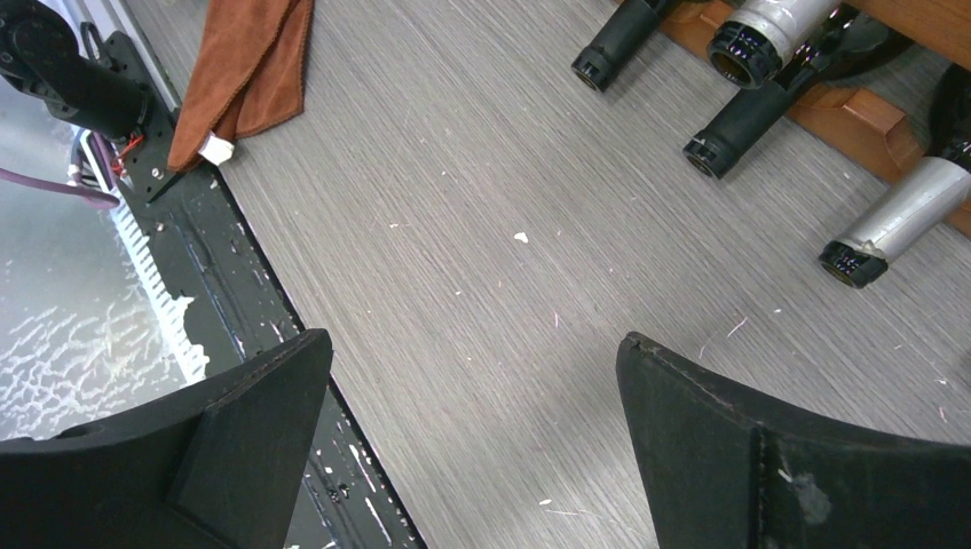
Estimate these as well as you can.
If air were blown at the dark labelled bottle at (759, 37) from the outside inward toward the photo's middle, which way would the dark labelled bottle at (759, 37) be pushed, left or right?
Left
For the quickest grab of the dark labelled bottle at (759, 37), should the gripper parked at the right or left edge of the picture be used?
Right
